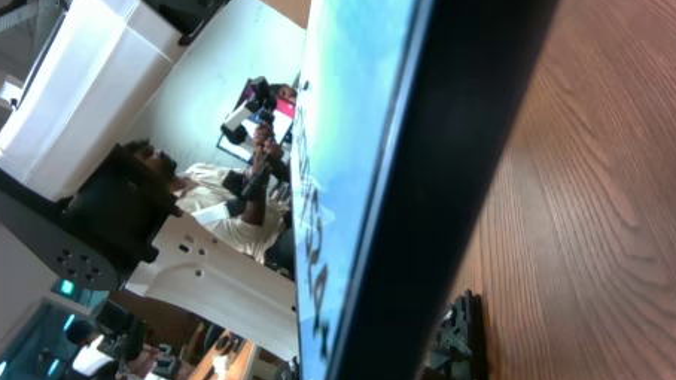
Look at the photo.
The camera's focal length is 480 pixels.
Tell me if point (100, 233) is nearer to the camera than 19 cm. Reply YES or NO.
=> NO
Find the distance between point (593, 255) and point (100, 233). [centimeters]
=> 42.9 cm
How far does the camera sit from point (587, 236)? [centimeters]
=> 47.7 cm
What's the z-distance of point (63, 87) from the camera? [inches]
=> 10.5 in
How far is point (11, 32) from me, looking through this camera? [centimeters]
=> 331.0 cm
